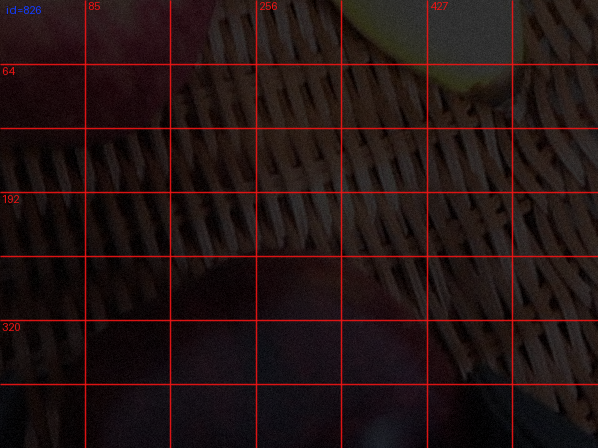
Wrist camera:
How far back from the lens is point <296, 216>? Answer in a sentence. Point <296, 216> sits about 18.0 centimeters away.
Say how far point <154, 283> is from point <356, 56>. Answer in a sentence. The distance is about 6.7 centimeters.
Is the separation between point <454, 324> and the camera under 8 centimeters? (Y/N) N
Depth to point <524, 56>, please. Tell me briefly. Roughly 17.2 centimeters from the viewpoint.
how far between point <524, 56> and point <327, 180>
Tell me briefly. 4.7 centimeters
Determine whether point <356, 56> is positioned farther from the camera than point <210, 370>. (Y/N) Y
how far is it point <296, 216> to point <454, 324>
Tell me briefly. About 4.0 centimeters, straight-line.
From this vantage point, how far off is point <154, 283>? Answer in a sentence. It's about 17.4 centimeters away.
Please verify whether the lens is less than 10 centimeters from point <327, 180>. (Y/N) N
